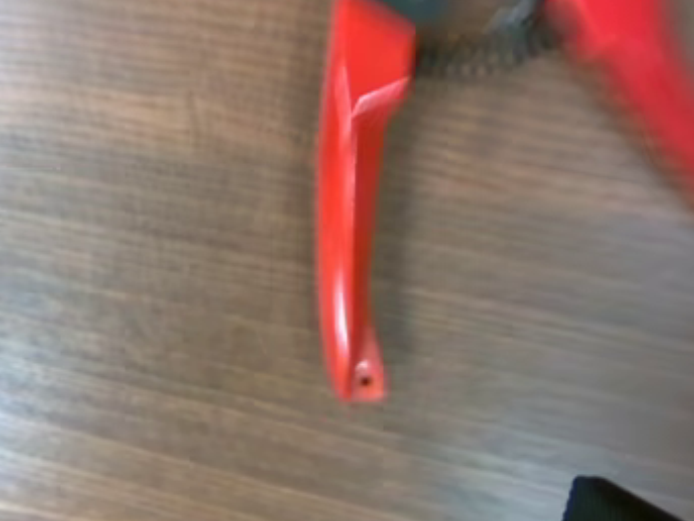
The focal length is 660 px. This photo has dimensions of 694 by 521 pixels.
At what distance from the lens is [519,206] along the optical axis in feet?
0.562

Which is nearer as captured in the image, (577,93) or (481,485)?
(577,93)

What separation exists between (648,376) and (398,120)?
9.5cm

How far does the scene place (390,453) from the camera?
0.190 m

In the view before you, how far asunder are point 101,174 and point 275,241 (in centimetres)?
4.9

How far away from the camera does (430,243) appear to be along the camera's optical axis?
0.173 m

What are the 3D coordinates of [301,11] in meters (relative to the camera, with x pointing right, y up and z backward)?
(-0.011, 0.060, -0.157)

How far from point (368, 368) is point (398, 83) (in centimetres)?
7.0

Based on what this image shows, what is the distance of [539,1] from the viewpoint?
0.489 feet

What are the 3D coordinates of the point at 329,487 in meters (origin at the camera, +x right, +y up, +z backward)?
(-0.005, -0.066, -0.192)

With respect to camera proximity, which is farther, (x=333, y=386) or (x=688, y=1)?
(x=333, y=386)

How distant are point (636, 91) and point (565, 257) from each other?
0.142 ft

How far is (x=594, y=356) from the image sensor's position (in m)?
0.183

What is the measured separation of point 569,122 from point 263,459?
0.122m

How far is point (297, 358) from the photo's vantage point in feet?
0.595

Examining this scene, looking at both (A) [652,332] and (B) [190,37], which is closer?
(B) [190,37]

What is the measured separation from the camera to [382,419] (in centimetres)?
18.7

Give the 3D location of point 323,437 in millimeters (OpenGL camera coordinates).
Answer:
(-7, -50, -188)

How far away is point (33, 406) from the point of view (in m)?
0.184

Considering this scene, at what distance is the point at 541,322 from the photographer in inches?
7.08

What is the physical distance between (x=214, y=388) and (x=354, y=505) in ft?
0.178
